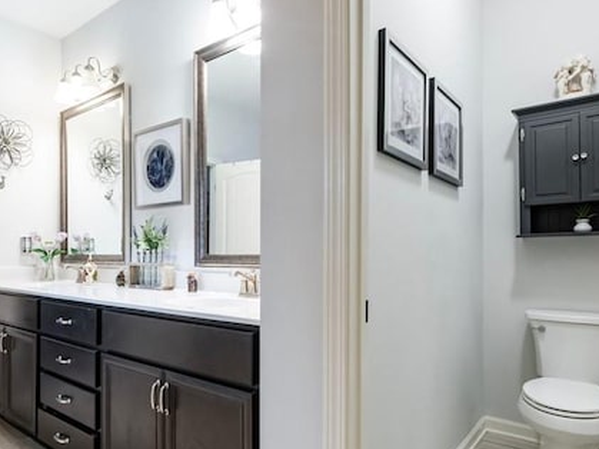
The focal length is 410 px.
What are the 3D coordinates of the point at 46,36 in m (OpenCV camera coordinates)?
(-1.84, -1.36, 2.97)

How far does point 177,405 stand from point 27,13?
9.26 ft

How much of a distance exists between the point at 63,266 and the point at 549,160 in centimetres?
309

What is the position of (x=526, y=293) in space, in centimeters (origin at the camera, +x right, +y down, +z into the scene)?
(121, 38, 229)

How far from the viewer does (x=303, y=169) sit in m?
1.00

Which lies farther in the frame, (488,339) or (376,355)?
(488,339)

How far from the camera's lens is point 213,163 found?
2.10 m

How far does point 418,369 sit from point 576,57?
1.77m

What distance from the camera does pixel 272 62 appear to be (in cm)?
108

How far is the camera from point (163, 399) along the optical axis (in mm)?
1320

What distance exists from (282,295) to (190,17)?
1.90 metres

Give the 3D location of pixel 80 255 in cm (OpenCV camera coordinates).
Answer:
(-152, 22, 276)

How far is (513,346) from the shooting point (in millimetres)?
2302

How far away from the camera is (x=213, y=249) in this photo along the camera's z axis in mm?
2053

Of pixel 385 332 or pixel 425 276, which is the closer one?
pixel 385 332

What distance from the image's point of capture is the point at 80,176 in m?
2.82

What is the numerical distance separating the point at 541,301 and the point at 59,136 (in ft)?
10.8

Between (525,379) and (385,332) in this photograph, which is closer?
(385,332)

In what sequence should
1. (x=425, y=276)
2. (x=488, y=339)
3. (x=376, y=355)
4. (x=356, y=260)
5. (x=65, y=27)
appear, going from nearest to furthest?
(x=356, y=260)
(x=376, y=355)
(x=425, y=276)
(x=488, y=339)
(x=65, y=27)

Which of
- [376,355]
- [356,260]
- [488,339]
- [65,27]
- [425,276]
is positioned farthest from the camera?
[65,27]

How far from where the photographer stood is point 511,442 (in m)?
2.20

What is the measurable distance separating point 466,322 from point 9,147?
9.93ft

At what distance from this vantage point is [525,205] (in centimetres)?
223
